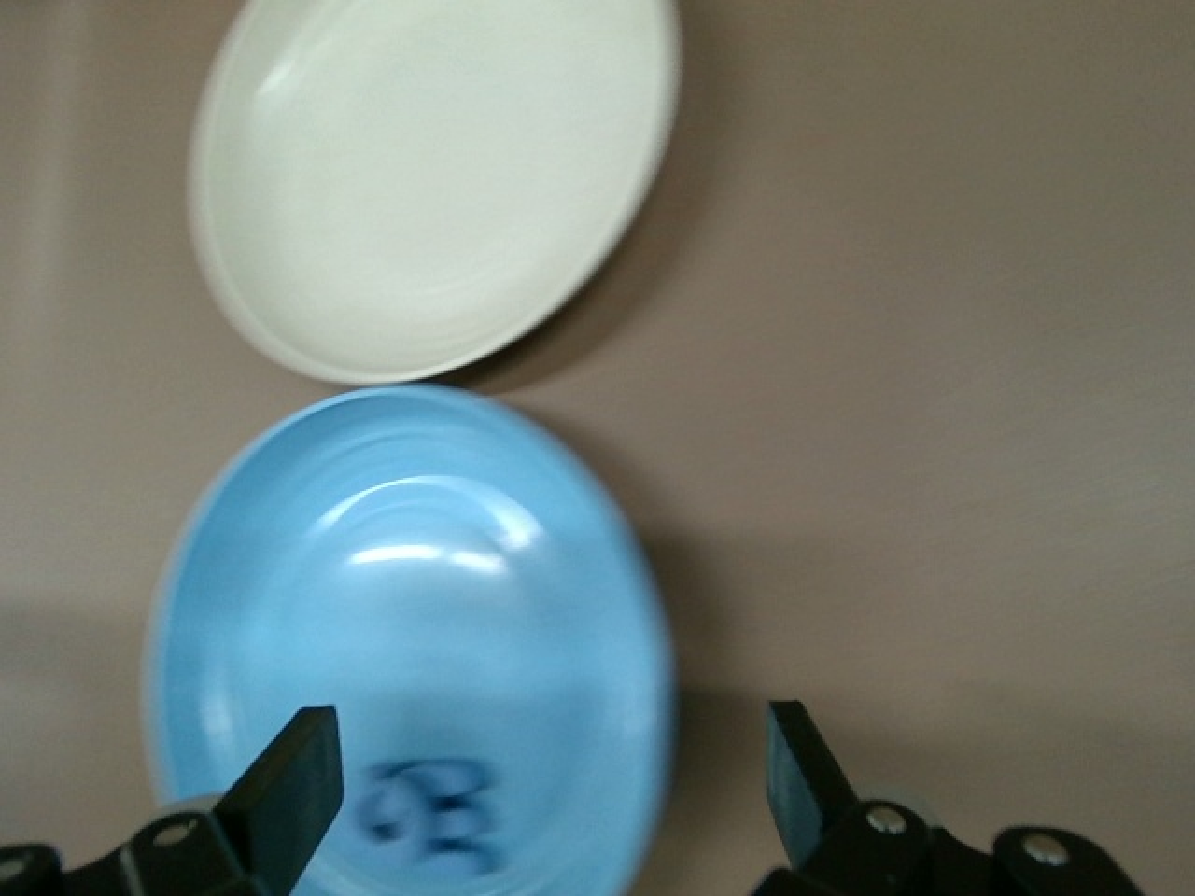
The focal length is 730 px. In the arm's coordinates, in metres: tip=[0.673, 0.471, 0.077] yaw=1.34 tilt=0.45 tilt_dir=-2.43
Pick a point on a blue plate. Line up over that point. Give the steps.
Blue plate: pixel (561, 560)
Spot straight below the gripper: (644, 670)
Gap right in the image ≈ -0.031 m
Gap up in the image ≈ 0.035 m
Image right, in the arm's axes = (cos(yaw), sin(yaw)) = (cos(1.34), sin(1.34)) = (0.229, 0.973)
Image up, in the arm's axes = (-sin(yaw), cos(yaw)) = (-0.973, 0.229)
Move = gap right · image right + gap up · image up = -0.031 · (0.229, 0.973) + 0.035 · (-0.973, 0.229) = (-0.041, -0.022) m
Goal = tip + move = (0.673, 0.471) + (-0.041, -0.022) = (0.632, 0.449) m
Distance to move = √((-0.041)² + (-0.022)²) = 0.047 m
Lined up already (within 0.02 m)? 0.047 ≥ 0.02, so no
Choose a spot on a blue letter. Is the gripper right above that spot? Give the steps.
Blue letter: pixel (428, 807)
Spot straight below the gripper: (644, 670)
Gap right in the image ≈ -0.079 m
Gap up in the image ≈ -0.049 m
Image right, in the arm's axes = (cos(yaw), sin(yaw)) = (cos(1.34), sin(1.34)) = (0.229, 0.973)
Image up, in the arm's axes = (-sin(yaw), cos(yaw)) = (-0.973, 0.229)
Move = gap right · image right + gap up · image up = -0.079 · (0.229, 0.973) + (-0.049) · (-0.973, 0.229) = (0.030, -0.088) m
Goal = tip + move = (0.673, 0.471) + (0.030, -0.088) = (0.703, 0.383) m
Distance to move = √(0.030² + (-0.088)²) = 0.093 m
Lined up (within 0.02 m)? 0.093 ≥ 0.02, so no
